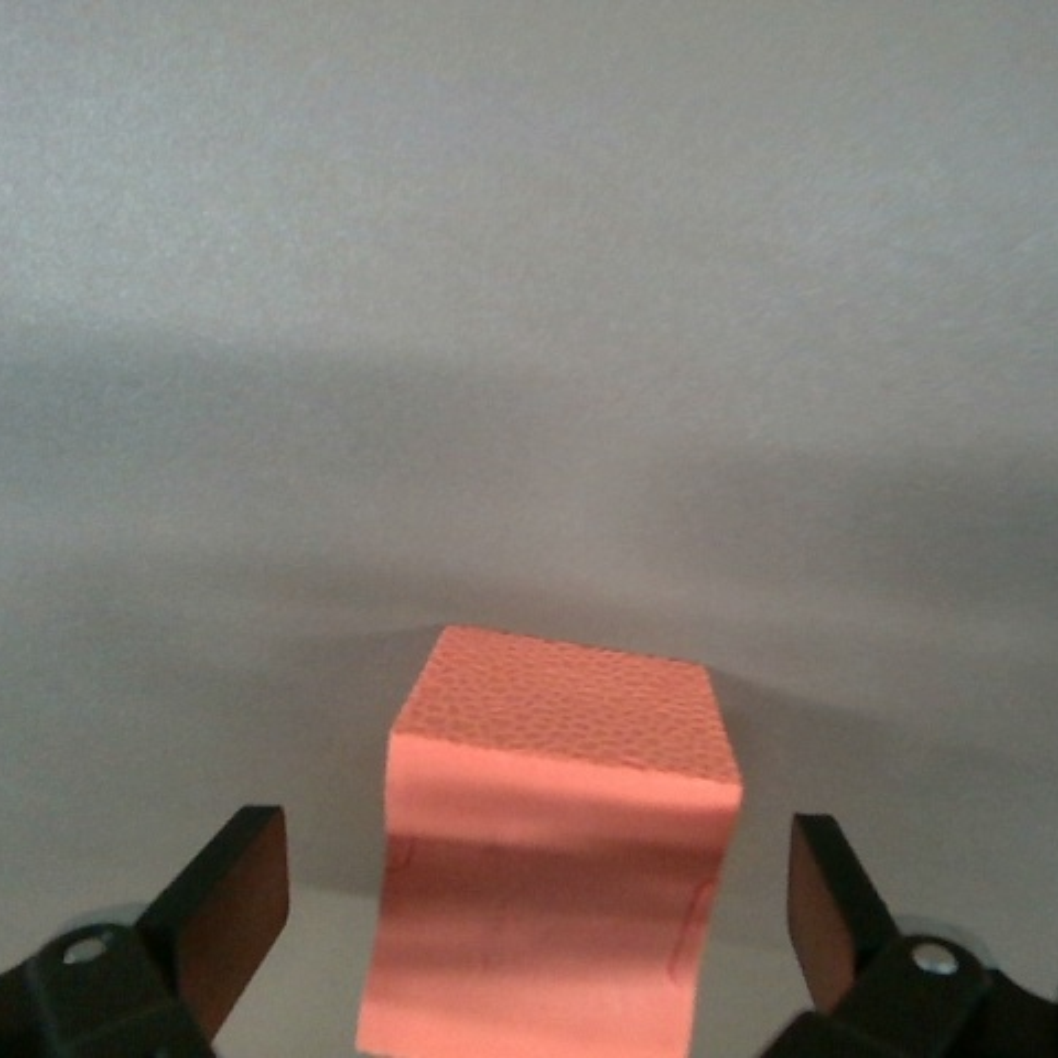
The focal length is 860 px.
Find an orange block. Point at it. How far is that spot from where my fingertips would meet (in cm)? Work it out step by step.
Where the fingertips would meet: pixel (539, 861), depth ≈ 16.4 cm
Orange block: pixel (565, 792), depth ≈ 13.7 cm
Forward = object depth − fingertip depth = 13.7 − 16.4 = -2.7 cm
Right of the fingertips ≈ 0.6 cm
Down from the fingertips ≈ -2.2 cm
Distance = √(forward² + right² + down²) = √((-2.7)² + 0.6² + (-2.2)²) = 3.5 cm
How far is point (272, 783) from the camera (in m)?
0.201
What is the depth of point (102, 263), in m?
0.177
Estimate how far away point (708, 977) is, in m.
0.207
